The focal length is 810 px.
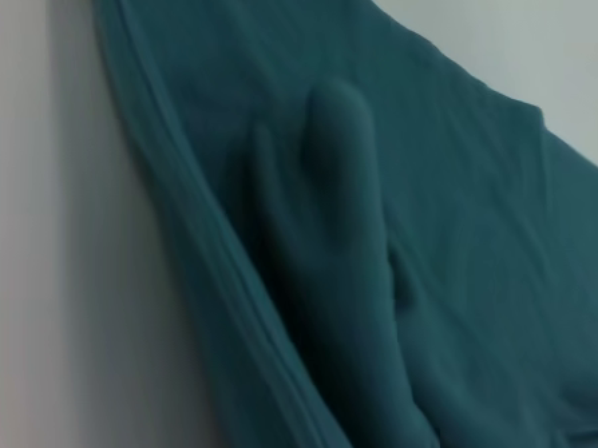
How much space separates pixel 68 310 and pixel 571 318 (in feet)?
1.087

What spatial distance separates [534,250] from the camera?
1.600 ft

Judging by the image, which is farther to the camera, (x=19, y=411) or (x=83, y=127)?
(x=83, y=127)

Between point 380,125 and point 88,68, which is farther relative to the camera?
point 380,125

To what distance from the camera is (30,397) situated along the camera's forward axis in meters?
0.219

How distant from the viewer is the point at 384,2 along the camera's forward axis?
0.517 meters

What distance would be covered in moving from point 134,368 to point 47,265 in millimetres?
40

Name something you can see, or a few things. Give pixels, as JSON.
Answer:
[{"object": "shirt", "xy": [391, 272]}]

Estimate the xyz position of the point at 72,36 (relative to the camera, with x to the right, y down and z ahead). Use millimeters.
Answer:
(-82, -68, 295)

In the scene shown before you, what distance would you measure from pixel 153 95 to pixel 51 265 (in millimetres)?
91

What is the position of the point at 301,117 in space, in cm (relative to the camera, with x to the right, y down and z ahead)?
(0.1, -4.9, 37.2)

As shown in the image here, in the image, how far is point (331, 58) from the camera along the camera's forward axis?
1.398 feet

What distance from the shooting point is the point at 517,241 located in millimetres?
476

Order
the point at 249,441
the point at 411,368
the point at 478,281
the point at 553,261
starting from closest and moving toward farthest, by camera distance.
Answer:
1. the point at 249,441
2. the point at 411,368
3. the point at 478,281
4. the point at 553,261

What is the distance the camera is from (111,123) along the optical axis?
0.947ft

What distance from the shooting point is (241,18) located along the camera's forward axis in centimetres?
38.0

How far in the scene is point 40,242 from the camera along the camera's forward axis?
244 mm

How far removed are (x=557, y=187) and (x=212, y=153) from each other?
32.6cm
